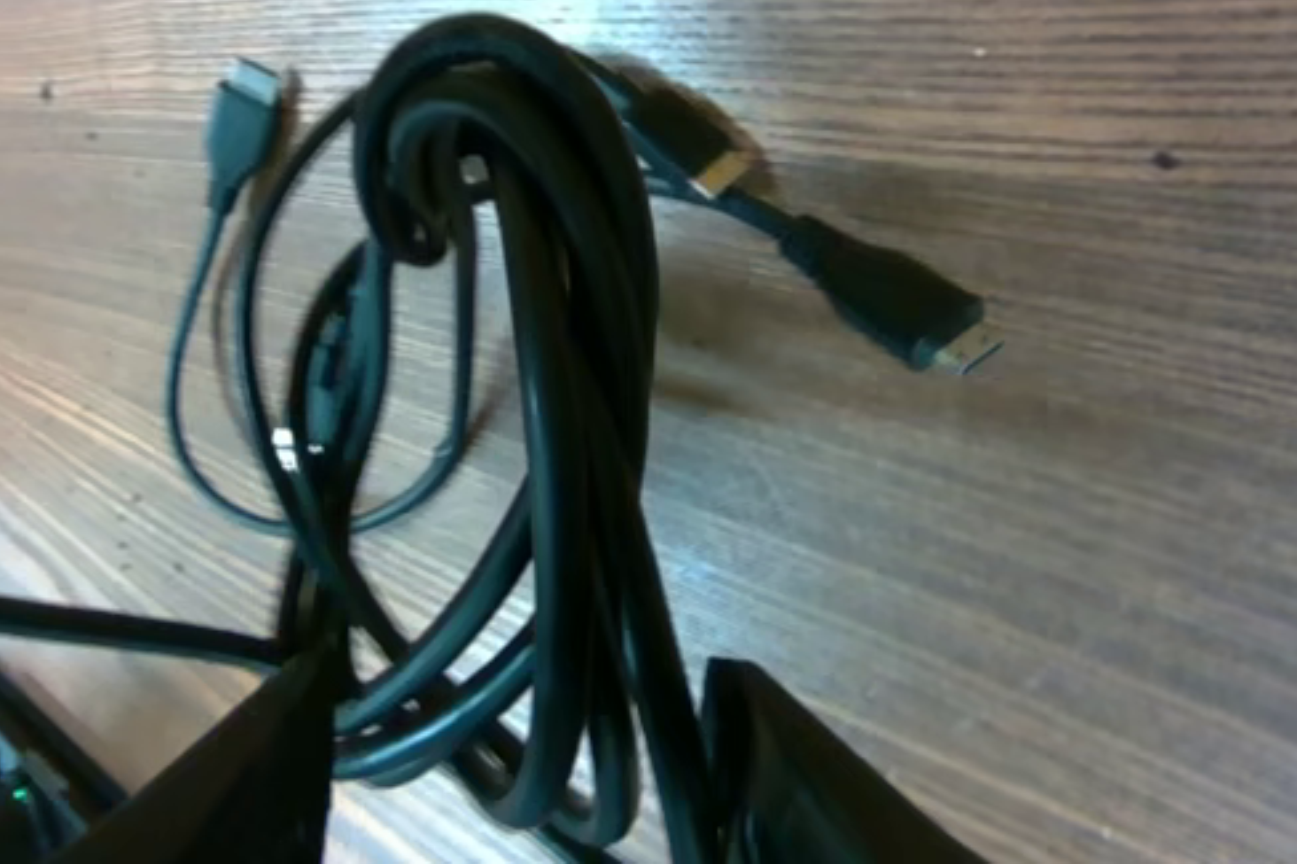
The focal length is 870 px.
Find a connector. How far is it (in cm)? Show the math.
Position in the image: (245, 120)
Edges: (218, 210), (259, 65)
Apparent span = sqrt((259 - 218)^2 + (210 - 65)^2) = 151 px
Real span: about 5.1 cm
Depth = focal length * real span / apparent span = 870 * 5.1 / 151 = 29.4 cm
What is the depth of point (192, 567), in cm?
36.6
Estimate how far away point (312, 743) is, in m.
0.085
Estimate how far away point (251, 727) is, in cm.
7.4
